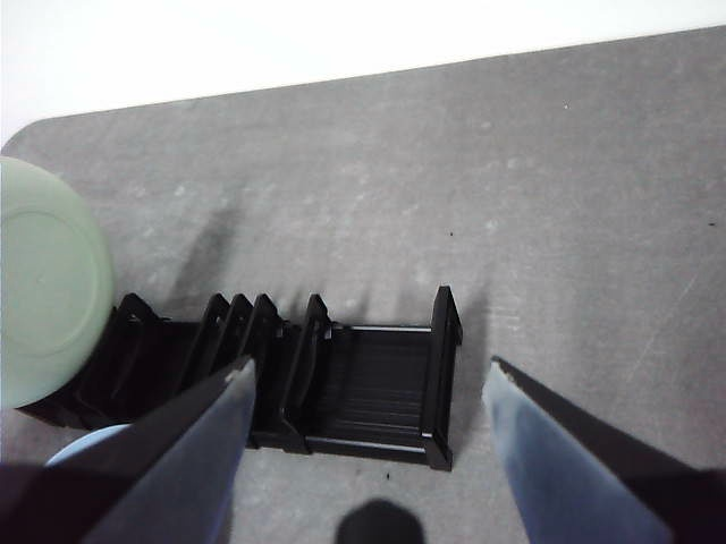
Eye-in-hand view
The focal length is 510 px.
what sideways move puts the gripper in line with the green plate at pixel (x=47, y=295)?
23.8 cm to the left

Determine if the end effector, advanced 16 cm along its pointing direction, would still be short of the rack at pixel (x=340, y=384).
yes

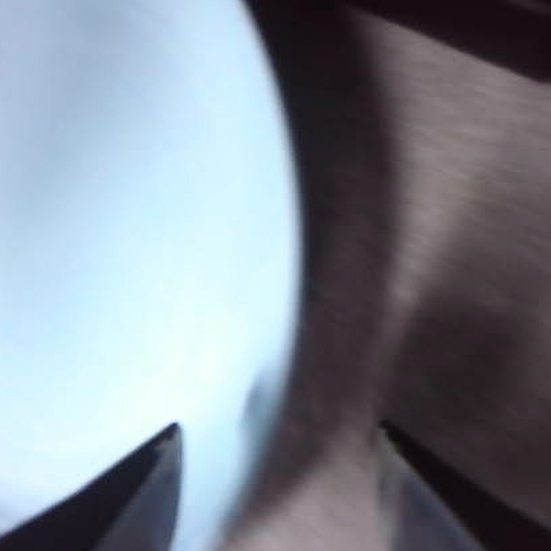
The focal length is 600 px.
what sideways move puts the gripper in line with the blue plate at pixel (x=55, y=243)?
6.3 cm to the left

Determine if the end effector, advanced 8 cm along its pointing direction, would still be short of the blue plate at pixel (x=55, y=243).
no

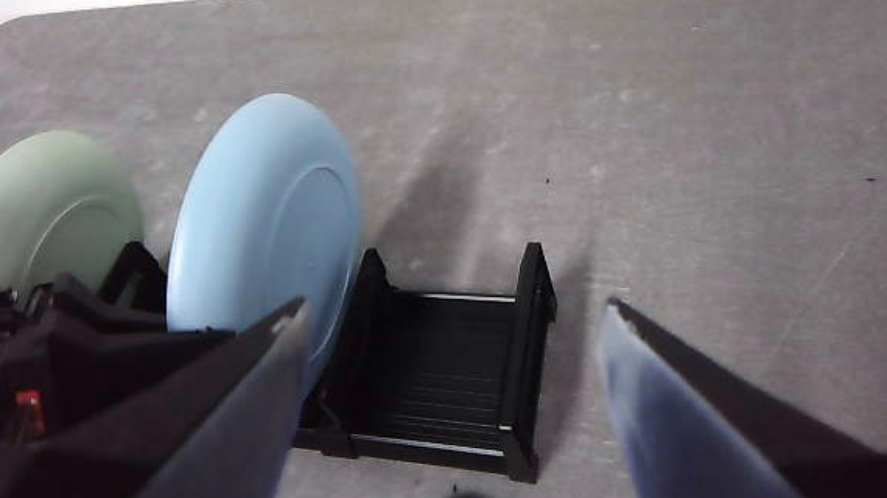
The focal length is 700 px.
what sideways move puts the gripper in line with the blue plate at pixel (x=266, y=231)?
8.7 cm to the left

Determine if the end effector, advanced 10 cm along its pointing direction, would still be short of the blue plate at pixel (x=266, y=231).
yes

